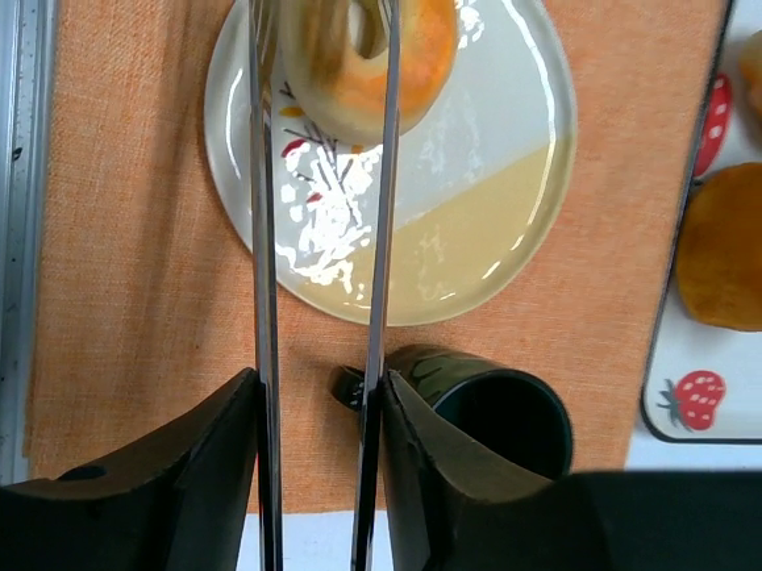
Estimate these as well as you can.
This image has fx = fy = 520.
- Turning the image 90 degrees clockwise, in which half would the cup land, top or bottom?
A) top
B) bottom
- B
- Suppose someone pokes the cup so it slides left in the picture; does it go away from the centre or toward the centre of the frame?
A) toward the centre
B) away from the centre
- A
